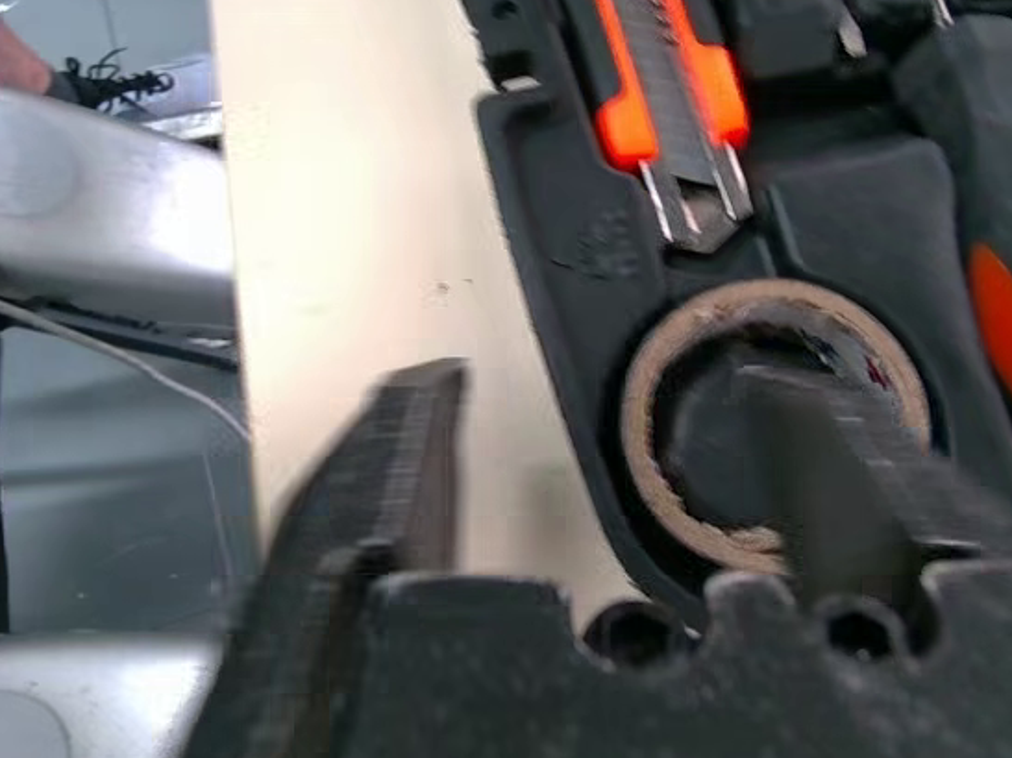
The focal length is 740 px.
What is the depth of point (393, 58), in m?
0.167
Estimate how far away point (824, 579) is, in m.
0.088
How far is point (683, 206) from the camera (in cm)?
13.8
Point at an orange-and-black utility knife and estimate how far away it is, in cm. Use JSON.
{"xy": [646, 39], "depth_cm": 14.8}
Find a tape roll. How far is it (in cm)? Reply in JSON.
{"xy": [848, 339], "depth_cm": 12.7}
